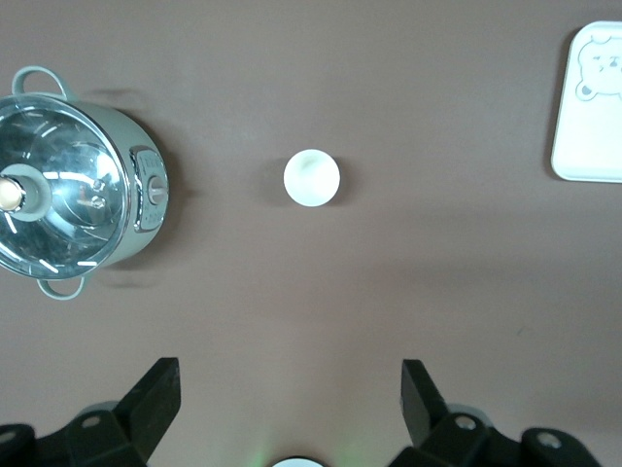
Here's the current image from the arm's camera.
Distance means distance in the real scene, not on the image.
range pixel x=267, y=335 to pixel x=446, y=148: 42.7 cm
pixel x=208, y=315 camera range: 65.5 cm
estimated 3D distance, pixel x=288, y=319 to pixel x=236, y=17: 48.5 cm
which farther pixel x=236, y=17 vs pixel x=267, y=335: pixel x=267, y=335
